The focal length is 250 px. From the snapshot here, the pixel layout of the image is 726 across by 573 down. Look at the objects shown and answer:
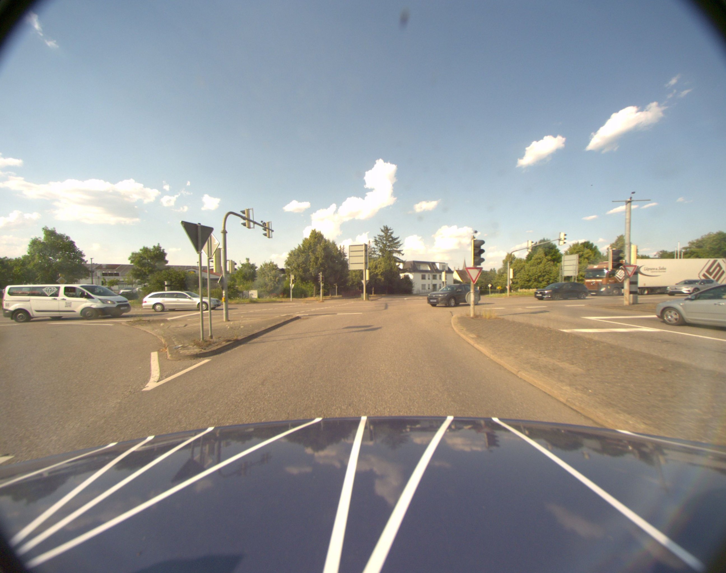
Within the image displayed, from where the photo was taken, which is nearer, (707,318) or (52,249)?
(707,318)

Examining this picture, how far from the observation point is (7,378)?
5.23 metres

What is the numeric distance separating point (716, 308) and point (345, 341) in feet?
35.3

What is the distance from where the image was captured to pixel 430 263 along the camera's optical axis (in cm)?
7953

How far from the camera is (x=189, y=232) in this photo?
244 inches

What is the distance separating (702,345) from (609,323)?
3.95m

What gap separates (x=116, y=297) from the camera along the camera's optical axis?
1516 centimetres

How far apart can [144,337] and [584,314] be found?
63.9 ft

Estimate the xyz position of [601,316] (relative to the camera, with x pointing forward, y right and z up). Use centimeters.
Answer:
(1222, 1135, -129)

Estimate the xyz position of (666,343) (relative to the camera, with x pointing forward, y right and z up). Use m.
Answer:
(6.65, 7.89, -1.42)

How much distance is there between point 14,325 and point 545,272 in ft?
209

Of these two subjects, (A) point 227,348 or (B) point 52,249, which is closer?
(A) point 227,348

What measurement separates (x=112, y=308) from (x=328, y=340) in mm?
14172

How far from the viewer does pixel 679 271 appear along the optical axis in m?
28.9

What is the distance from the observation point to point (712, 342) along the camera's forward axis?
6.76 meters

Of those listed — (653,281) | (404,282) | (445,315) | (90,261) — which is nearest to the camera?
(445,315)

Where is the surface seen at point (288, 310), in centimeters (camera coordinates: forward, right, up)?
(1868, -557, -154)

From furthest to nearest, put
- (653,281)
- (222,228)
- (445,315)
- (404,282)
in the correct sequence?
(404,282) > (653,281) > (445,315) > (222,228)

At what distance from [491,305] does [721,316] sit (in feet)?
41.3

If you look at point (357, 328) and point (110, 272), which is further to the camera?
point (110, 272)

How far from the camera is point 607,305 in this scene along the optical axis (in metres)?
17.7

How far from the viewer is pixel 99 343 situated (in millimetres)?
8327

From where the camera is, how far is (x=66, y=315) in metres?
13.4
